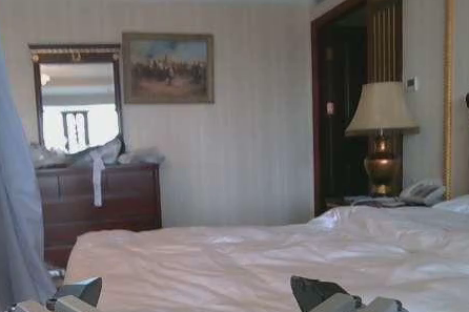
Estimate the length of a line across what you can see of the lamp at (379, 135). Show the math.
True span ≈ 58.2 cm
Opposite edges: (366, 170), (399, 83)
Span in the image = √((399 − 366)² + (170 − 83)²) = 93 px
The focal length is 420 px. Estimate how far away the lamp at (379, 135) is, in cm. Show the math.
Depth = focal length × true span / span in the image = 420 × 58.2 / 93 = 262.8 cm
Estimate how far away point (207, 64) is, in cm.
378.1
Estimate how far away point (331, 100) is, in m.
3.884
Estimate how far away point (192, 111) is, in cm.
380.0
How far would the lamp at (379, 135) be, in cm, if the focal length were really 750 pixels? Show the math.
Depth = focal length × true span / span in the image = 750 × 58.2 / 93 = 469.4 cm
